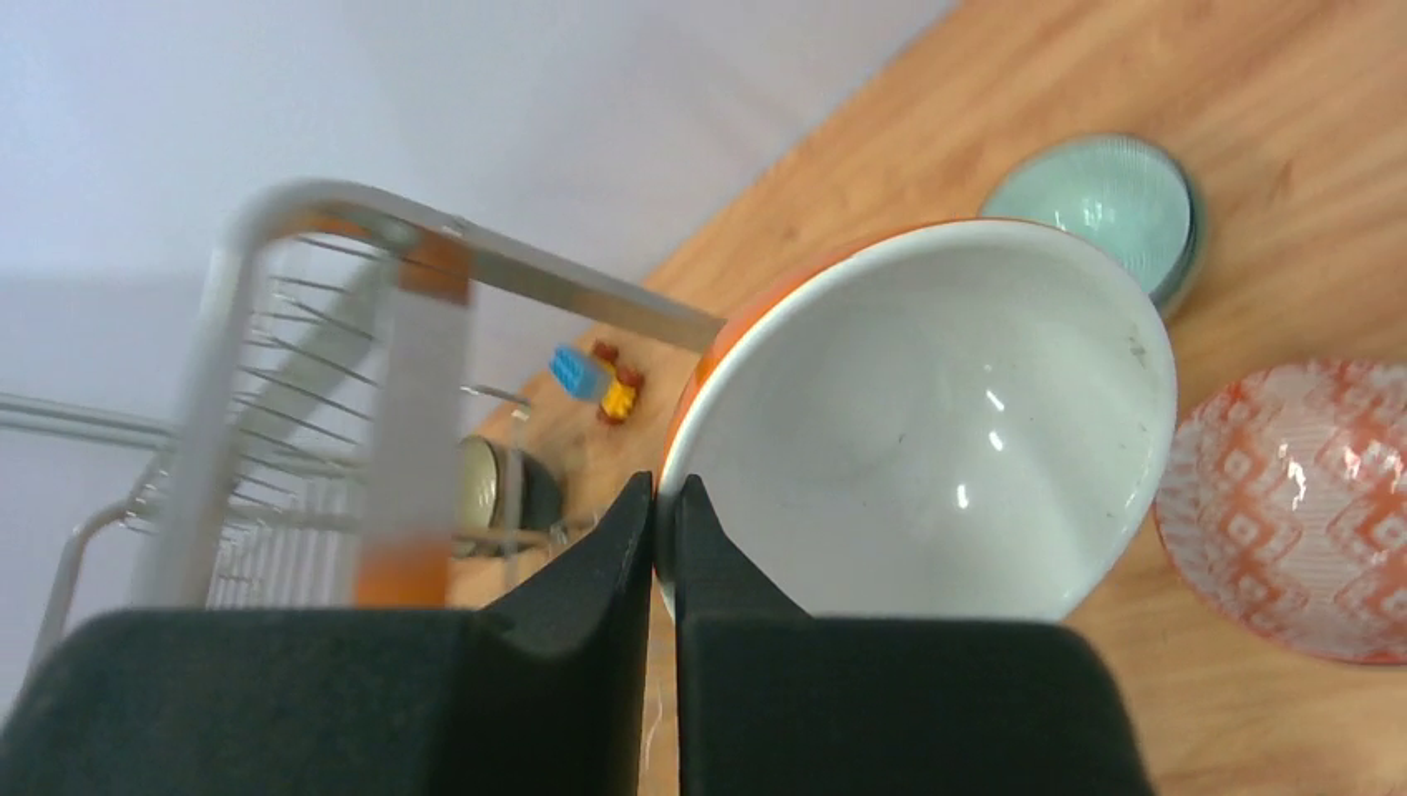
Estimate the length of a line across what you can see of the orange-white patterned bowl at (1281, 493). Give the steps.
Physical size ≈ 11.3 cm
Edges: (1280, 365), (1280, 642)
Size in the image = 642 - 365 = 277 px
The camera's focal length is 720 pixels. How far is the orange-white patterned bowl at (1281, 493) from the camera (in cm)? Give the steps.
Distance from the camera = focal length * physical size / size in the image = 720 * 11.3 / 277 = 29.4 cm
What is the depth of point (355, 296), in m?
0.264
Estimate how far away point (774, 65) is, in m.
0.590
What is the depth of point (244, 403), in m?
0.184
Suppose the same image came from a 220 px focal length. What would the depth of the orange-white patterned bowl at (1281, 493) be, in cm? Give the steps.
Distance from the camera = focal length * physical size / size in the image = 220 * 11.3 / 277 = 9.0 cm
